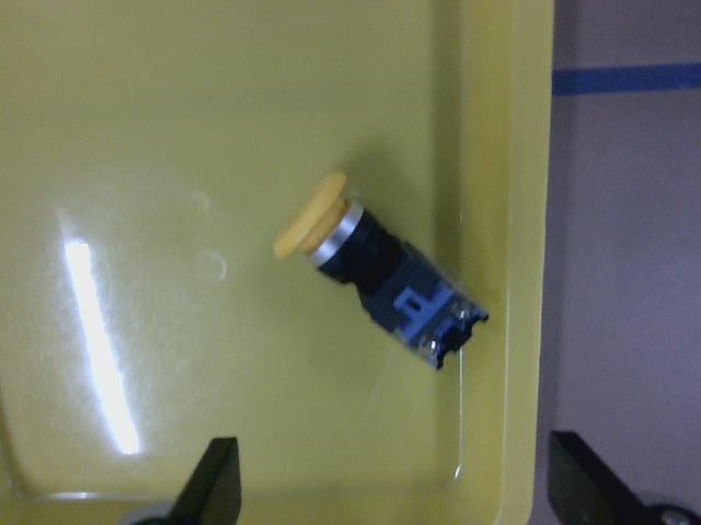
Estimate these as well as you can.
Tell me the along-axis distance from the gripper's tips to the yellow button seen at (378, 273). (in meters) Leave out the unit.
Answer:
0.024
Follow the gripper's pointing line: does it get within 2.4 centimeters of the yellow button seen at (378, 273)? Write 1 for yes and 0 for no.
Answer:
0
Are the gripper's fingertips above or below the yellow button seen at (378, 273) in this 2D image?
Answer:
below
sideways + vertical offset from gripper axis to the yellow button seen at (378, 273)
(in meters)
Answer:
left: 0.003 and up: 0.051
